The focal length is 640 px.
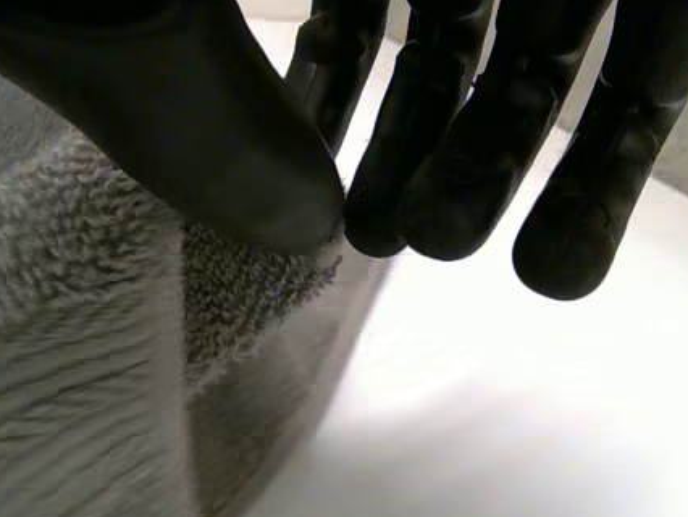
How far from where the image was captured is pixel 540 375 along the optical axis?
1.045 feet

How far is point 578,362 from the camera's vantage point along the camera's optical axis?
0.335 metres

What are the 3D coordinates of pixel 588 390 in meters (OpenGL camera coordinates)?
(0.125, -0.067, -0.316)

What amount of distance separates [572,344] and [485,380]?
0.072 meters

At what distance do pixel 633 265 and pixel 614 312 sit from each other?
0.083m

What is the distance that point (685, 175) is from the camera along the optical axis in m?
0.625

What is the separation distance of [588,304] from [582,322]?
0.024m

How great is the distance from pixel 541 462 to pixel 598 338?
4.70 inches

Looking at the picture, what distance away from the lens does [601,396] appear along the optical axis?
1.032 ft

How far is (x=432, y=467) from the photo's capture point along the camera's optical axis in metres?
0.252

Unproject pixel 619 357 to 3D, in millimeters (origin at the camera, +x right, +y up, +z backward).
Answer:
(154, -56, -348)

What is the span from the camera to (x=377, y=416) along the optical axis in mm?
271

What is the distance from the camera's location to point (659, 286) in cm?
43.5

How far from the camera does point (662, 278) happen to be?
0.450m

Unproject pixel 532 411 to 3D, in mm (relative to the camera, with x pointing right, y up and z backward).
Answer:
(89, -72, -294)

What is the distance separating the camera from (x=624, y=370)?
33.9 centimetres
